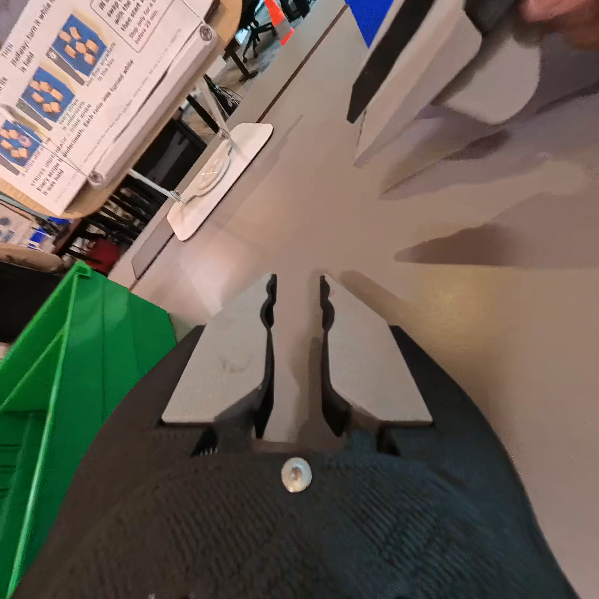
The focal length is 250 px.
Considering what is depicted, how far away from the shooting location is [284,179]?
0.298 metres

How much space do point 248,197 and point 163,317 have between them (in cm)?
18.5

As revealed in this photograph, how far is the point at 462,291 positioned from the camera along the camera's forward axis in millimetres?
136

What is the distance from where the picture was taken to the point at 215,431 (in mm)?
63

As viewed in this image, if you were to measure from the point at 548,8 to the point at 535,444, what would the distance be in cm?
15.6

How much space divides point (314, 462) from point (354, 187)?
219 millimetres

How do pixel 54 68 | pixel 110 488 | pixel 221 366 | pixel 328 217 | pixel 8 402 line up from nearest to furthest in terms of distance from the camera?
pixel 110 488 → pixel 221 366 → pixel 328 217 → pixel 54 68 → pixel 8 402

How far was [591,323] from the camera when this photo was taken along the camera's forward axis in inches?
4.06

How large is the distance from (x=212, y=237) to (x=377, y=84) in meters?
0.257

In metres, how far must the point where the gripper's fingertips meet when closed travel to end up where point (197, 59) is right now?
0.285

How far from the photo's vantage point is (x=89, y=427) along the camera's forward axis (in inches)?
5.16

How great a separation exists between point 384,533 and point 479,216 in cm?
16.5

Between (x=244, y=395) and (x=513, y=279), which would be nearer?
(x=244, y=395)

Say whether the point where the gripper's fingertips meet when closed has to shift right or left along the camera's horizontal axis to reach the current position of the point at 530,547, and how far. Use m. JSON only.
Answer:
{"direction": "right", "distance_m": 0.041}

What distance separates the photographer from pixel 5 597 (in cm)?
19.0

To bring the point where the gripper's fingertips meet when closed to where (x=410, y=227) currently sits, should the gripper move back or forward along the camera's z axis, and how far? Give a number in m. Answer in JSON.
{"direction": "forward", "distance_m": 0.019}

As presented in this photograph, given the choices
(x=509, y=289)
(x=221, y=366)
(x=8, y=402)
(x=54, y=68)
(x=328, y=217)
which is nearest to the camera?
(x=221, y=366)

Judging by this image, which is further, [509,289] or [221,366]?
[509,289]

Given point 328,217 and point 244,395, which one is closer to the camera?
point 244,395

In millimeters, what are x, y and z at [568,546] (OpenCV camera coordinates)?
(91, 83, 85)

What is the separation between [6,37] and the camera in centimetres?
22.8

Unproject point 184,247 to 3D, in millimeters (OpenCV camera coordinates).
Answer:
(-175, -80, 383)

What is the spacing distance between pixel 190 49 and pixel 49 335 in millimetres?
335

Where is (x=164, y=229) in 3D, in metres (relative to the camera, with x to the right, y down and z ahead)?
(-0.257, -0.132, 0.477)

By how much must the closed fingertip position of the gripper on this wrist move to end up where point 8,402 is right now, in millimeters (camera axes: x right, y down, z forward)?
(-324, 130, 128)

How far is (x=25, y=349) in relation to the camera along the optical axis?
0.880 feet

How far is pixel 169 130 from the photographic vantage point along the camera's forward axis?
1571 millimetres
